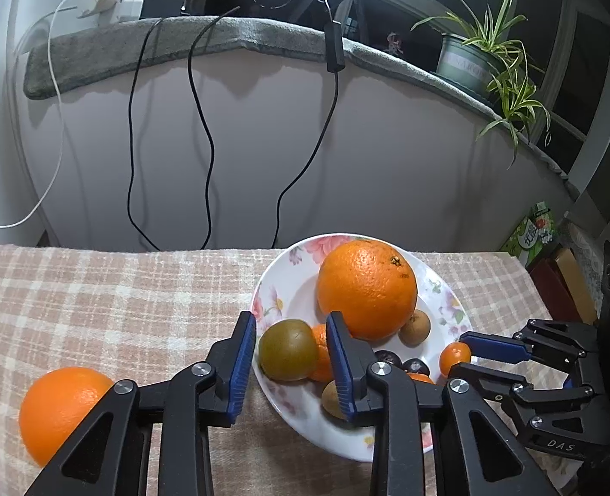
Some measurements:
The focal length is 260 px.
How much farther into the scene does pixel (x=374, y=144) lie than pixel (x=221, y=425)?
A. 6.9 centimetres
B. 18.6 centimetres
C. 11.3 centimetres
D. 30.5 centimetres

D

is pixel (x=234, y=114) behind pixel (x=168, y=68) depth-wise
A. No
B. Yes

B

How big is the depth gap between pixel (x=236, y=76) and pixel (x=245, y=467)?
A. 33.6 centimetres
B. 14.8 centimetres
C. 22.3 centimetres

B

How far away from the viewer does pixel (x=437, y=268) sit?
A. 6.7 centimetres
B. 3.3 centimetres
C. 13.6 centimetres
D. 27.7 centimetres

D

